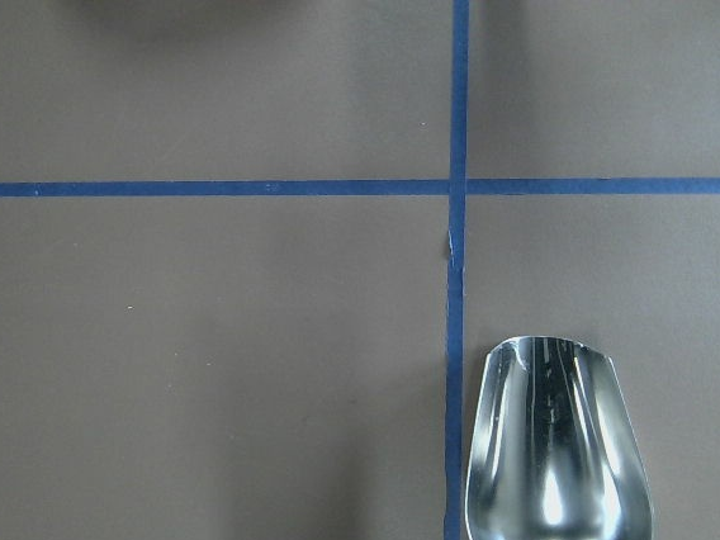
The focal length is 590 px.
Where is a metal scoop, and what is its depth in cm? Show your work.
Location: (559, 514)
Edge pixels: (468, 472), (643, 472)
Size in pixels = 643 - 468 = 175 px
Actual size ≈ 9.6 cm
Depth = focal length * actual size / size in pixels = 590 * 9.6 / 175 = 32.4 cm
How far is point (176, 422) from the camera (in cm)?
38.2
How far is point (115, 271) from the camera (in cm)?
39.6
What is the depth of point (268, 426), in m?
0.375
